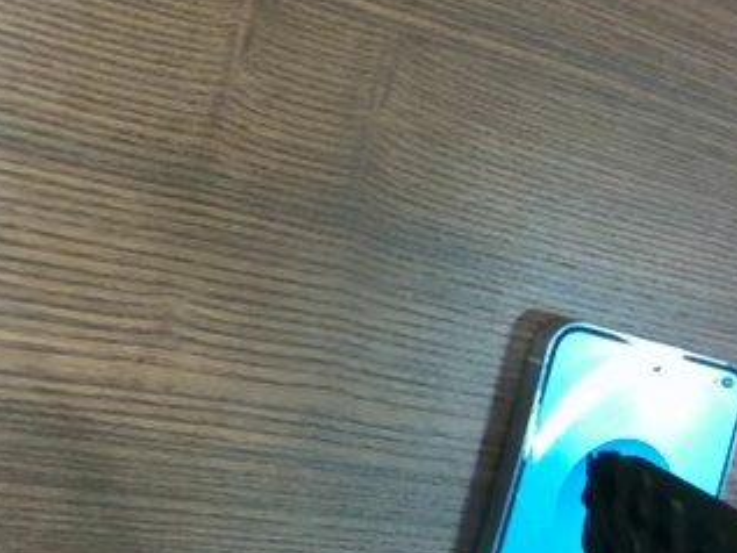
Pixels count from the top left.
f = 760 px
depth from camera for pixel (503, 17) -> 19.3 centimetres.
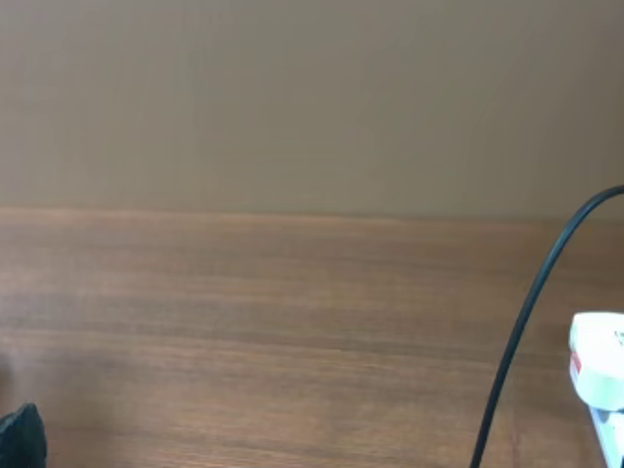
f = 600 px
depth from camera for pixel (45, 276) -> 54.4 centimetres.
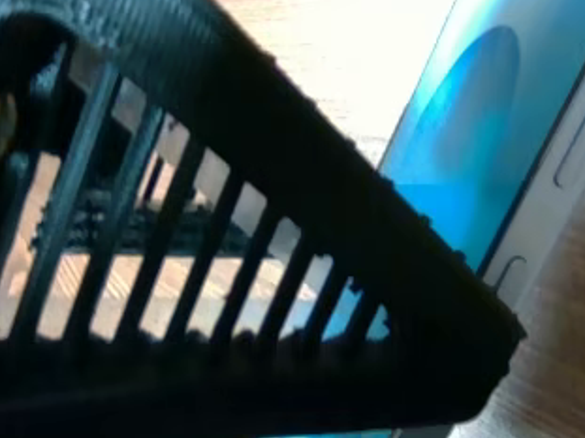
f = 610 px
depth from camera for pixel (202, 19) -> 5.3 centimetres.
